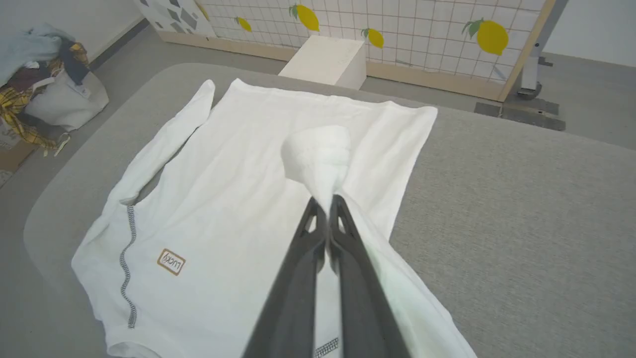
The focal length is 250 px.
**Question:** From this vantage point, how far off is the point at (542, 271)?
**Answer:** 221 mm

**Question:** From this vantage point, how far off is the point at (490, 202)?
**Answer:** 264 mm

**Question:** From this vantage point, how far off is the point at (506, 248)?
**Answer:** 236 mm

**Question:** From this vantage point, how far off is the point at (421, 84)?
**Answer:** 866 mm

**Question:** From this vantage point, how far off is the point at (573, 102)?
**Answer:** 717 mm

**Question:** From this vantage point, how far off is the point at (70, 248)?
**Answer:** 357 mm

